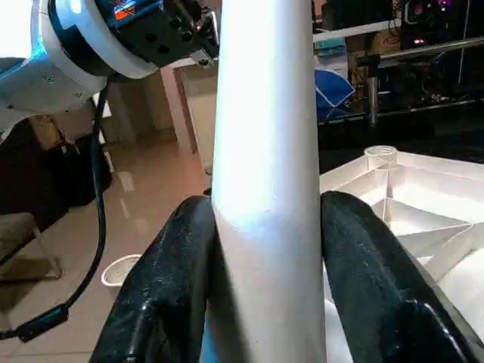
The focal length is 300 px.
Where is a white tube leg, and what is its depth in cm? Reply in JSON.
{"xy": [266, 188], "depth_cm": 9.7}
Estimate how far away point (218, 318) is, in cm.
9.4
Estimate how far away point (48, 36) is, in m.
0.211
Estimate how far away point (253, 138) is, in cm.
10.2
